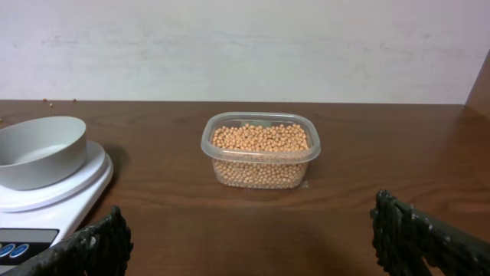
In image coordinates, is the end effector's position left of the bowl seen at (43, 142)? Answer yes or no.

no

Which vertical direction in the frame gets the bowl seen at (43, 142) over to the white scale seen at (43, 211)?

down

OK, so which way does the white scale seen at (43, 211) need to be slid to line up with the gripper, left or right in this view?

right

